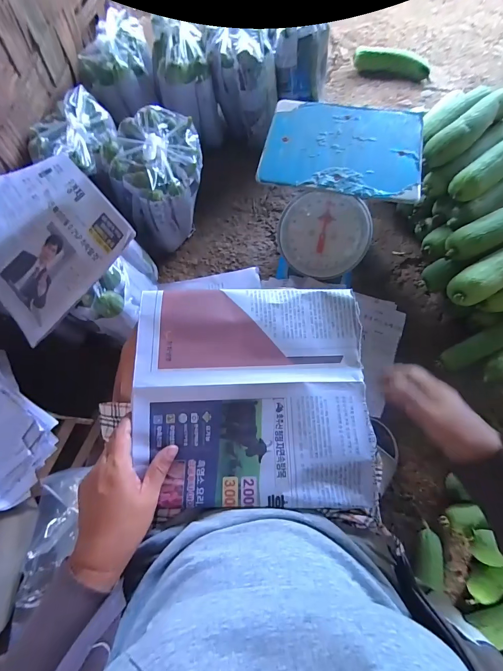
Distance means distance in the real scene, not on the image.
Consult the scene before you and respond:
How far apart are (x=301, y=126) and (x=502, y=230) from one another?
459 millimetres

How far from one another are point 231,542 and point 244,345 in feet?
0.68

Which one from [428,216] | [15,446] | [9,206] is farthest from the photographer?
[428,216]

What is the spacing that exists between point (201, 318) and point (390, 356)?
537 millimetres

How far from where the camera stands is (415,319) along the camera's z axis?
763 mm

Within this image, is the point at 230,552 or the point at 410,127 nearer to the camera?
the point at 230,552

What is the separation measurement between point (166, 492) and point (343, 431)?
209 millimetres

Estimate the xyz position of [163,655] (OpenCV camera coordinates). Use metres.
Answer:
(-0.053, 0.192, 0.185)

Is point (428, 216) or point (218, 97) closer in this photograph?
point (428, 216)

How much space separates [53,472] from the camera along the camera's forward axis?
588 millimetres

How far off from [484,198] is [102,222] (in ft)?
2.54

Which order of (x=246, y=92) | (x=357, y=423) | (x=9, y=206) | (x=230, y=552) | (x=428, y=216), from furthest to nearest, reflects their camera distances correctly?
(x=246, y=92)
(x=428, y=216)
(x=9, y=206)
(x=357, y=423)
(x=230, y=552)

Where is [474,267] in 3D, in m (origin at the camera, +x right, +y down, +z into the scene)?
(0.452, -0.138, 0.624)

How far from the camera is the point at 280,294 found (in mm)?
403

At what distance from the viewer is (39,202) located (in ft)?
2.06

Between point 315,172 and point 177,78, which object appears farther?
point 177,78

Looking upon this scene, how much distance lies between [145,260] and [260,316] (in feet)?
1.50

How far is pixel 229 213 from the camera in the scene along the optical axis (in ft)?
2.98

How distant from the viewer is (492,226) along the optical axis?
2.019 ft

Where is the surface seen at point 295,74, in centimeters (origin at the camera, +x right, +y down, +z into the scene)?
(12.1, -72.9, 85.7)

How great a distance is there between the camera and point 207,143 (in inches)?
38.63

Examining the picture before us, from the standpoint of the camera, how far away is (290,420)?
354mm

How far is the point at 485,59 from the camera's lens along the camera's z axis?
44.16 inches
